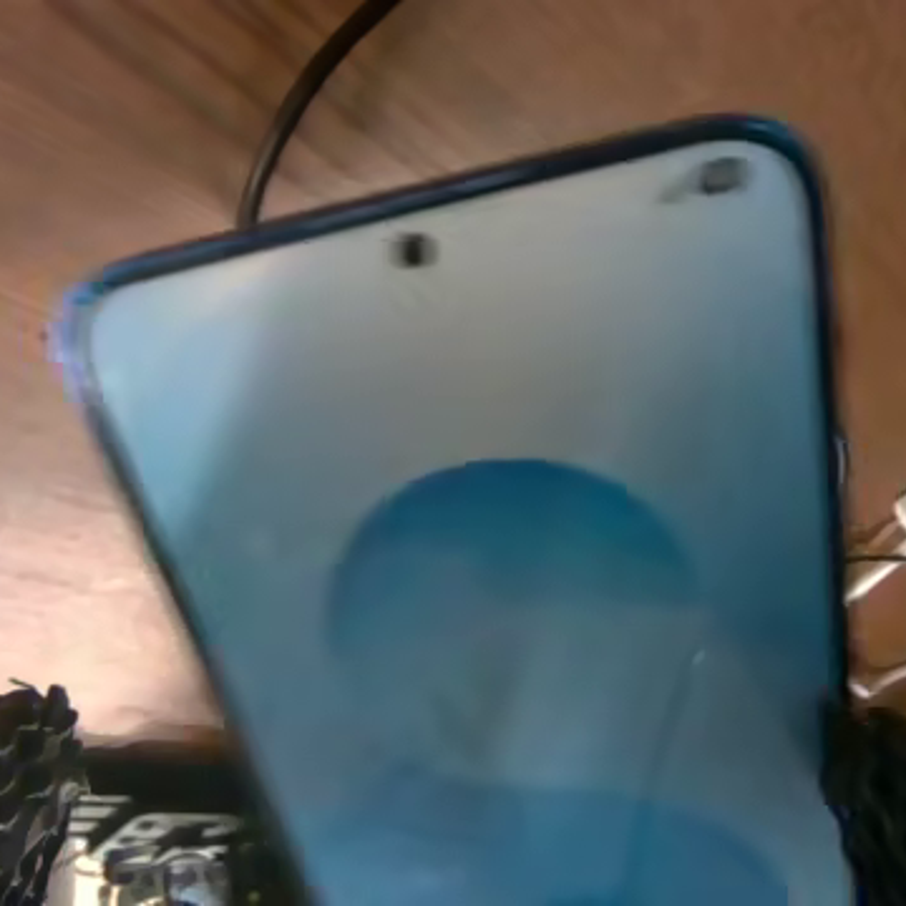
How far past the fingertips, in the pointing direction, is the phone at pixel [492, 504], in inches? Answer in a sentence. The remaining forward travel before the fingers are even with the phone at pixel [492, 504] is 0.4in.
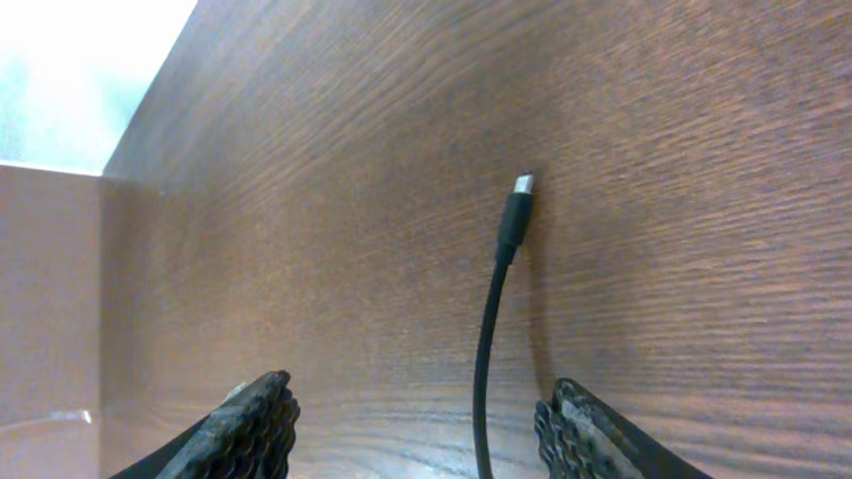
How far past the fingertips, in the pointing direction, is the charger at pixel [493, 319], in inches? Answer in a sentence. The remaining forward travel before the fingers are even with the charger at pixel [493, 319] is 2.4in.
